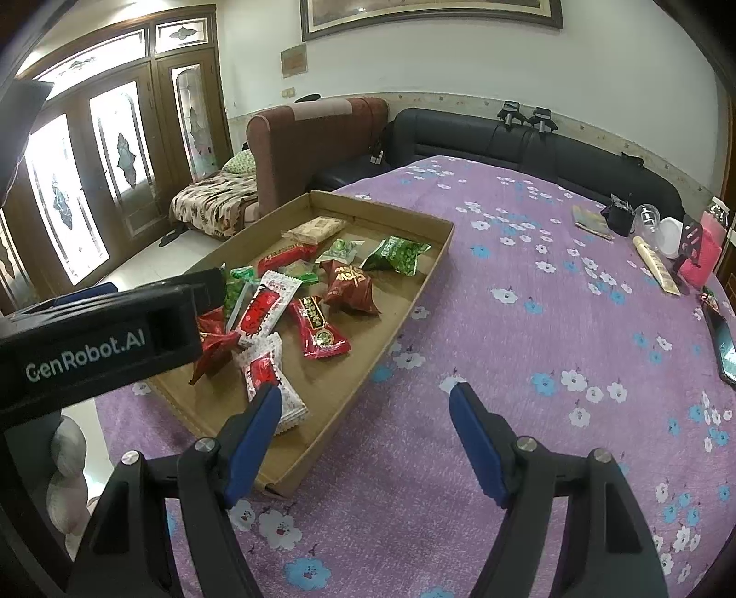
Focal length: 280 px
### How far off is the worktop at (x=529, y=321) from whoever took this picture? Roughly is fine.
Approx. 23 cm

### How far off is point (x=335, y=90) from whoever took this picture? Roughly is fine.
Approx. 168 cm

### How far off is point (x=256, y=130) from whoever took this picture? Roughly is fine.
Approx. 106 cm

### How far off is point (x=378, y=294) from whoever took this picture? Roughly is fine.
Approx. 26 cm

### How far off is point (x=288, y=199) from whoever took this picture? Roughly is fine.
Approx. 133 cm

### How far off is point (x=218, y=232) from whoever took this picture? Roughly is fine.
Approx. 169 cm

